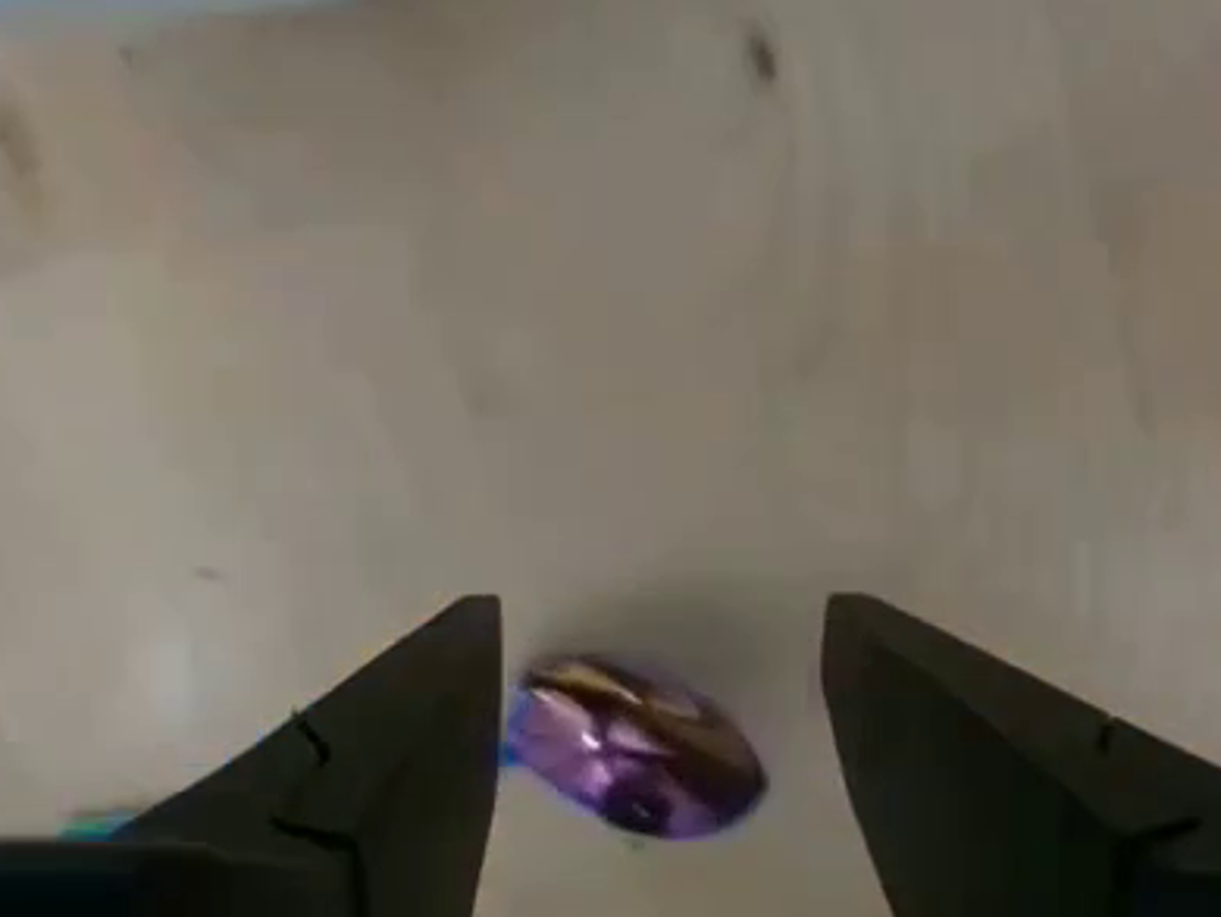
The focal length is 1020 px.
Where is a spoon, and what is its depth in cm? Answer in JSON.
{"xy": [633, 749], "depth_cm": 16.0}
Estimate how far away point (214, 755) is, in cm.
20.8
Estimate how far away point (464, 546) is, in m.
0.174
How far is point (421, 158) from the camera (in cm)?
15.6
